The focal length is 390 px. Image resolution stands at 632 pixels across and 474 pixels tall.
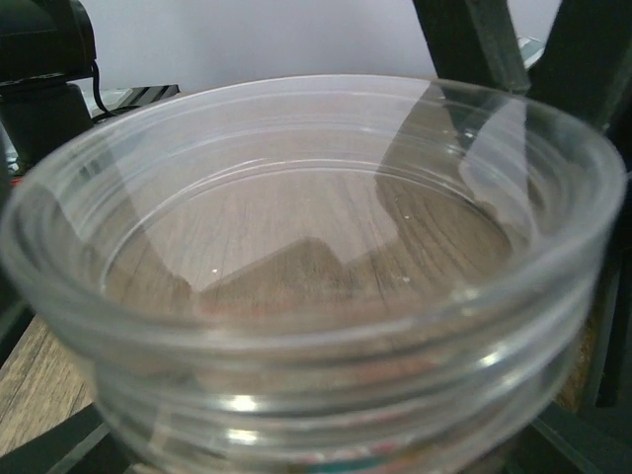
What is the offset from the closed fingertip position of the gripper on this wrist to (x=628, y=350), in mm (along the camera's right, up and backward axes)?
(102, -3, -31)

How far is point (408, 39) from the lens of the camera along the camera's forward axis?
0.599 metres

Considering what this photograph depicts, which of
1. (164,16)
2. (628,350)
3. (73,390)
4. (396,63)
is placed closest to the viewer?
(628,350)

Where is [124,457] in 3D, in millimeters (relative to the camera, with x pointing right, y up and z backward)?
(-33, -38, -65)

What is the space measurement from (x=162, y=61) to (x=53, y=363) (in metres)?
0.532

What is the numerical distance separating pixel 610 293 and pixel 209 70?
0.594m

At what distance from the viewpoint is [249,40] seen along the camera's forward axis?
57.5cm

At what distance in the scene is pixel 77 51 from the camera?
28.4 cm

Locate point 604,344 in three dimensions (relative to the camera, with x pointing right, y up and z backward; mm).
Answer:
(98, -36, -129)

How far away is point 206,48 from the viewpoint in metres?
0.575

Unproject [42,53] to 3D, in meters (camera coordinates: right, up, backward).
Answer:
(-0.191, 0.129, -0.268)

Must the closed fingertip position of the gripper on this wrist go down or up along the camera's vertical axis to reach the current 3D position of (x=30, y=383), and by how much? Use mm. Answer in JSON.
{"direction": "down", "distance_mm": 29}

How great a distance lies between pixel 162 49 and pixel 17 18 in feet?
1.139

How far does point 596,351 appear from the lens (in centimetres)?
12.7

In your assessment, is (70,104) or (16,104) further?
(70,104)

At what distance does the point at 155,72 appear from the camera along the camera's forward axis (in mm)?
588

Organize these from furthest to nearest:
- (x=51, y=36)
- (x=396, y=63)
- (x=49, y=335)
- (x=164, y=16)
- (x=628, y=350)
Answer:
1. (x=396, y=63)
2. (x=164, y=16)
3. (x=51, y=36)
4. (x=49, y=335)
5. (x=628, y=350)

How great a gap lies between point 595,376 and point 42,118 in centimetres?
37.2

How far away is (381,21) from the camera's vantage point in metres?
0.582

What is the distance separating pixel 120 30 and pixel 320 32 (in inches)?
11.43

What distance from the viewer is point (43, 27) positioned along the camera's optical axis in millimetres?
263

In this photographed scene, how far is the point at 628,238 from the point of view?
0.169 m

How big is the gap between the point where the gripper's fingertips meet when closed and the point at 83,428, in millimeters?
52

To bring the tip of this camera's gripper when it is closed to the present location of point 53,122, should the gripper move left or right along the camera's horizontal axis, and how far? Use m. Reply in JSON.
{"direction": "left", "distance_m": 0.207}

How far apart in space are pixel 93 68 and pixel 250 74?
32.0 cm

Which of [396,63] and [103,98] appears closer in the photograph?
[103,98]

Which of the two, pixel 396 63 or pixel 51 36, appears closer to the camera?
pixel 51 36
